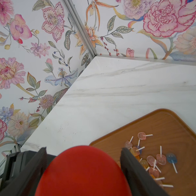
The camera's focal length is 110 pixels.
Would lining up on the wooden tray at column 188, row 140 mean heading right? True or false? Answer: true
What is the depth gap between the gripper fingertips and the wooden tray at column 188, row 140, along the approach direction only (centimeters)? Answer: 14.3 centimetres
